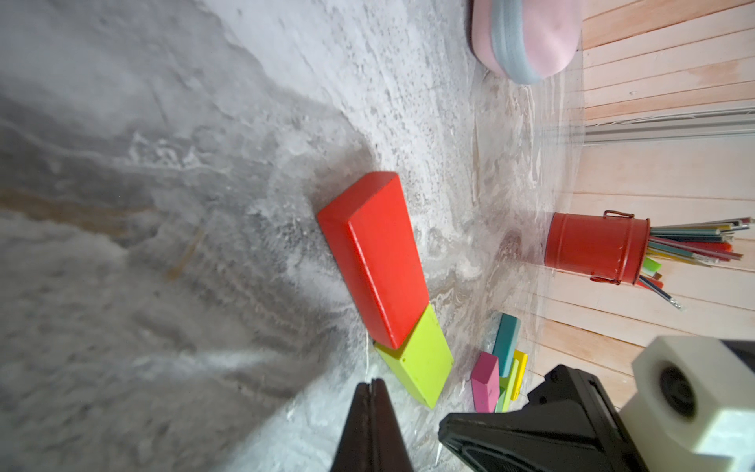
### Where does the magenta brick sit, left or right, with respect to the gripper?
right

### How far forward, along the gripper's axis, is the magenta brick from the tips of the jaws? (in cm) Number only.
8.9

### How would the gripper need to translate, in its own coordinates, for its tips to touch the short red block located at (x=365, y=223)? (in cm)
left: 0.2; up: 5.6; forward: 1.3

